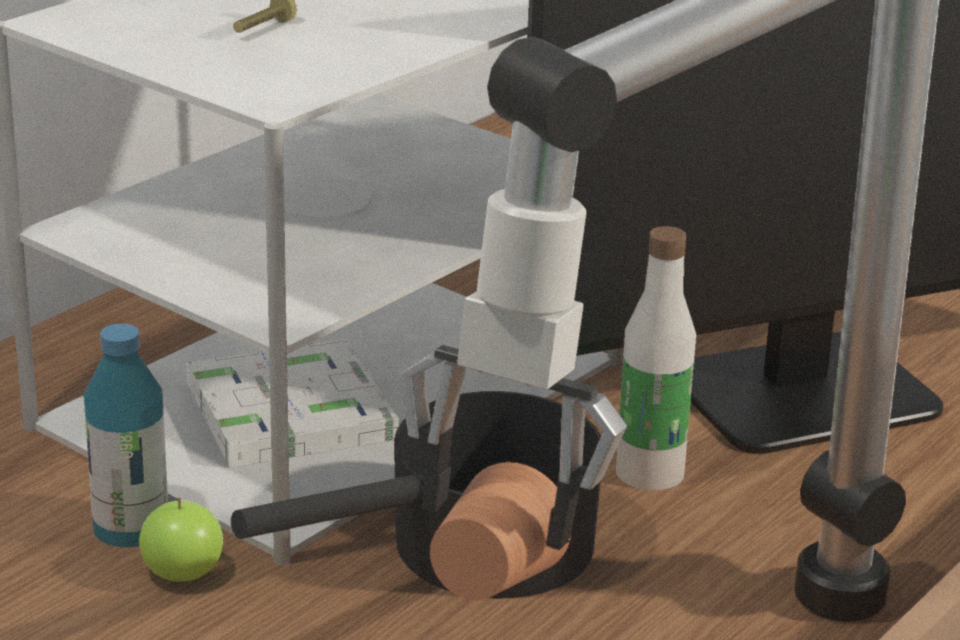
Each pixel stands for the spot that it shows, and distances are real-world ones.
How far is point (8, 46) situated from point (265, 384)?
0.418 m

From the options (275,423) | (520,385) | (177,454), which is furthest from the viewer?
(520,385)

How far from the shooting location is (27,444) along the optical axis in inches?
72.42

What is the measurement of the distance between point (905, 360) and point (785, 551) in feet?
1.227

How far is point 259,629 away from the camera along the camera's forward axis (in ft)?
5.268

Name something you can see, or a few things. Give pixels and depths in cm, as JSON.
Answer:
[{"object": "bottle", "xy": [124, 440], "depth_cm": 165.3}, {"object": "cup", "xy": [496, 532], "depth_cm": 134.9}]

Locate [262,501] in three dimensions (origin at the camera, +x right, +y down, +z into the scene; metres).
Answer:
(-0.184, 0.153, 1.754)

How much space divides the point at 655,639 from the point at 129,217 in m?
0.589

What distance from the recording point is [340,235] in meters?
1.787

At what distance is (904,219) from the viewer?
148.7 centimetres

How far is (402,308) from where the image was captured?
2076mm

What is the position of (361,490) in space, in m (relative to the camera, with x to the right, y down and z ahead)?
(-0.091, 0.131, 1.592)

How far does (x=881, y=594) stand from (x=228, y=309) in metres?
0.564

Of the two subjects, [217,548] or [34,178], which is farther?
[34,178]

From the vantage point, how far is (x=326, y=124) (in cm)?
200.8

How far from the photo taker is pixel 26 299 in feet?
5.914

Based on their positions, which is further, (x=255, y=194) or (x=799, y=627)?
(x=255, y=194)

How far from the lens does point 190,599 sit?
163.8 centimetres
